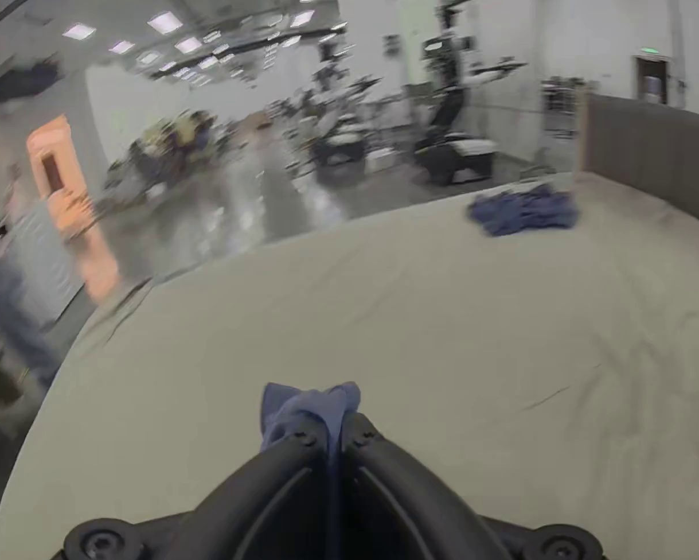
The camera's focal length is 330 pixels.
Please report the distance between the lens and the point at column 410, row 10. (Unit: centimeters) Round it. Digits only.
318
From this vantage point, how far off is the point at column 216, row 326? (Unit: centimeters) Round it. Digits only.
67
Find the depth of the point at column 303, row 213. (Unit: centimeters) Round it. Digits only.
280
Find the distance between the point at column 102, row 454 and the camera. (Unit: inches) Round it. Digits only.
16
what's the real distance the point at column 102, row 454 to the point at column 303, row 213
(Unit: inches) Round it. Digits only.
101
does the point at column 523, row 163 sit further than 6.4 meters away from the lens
no
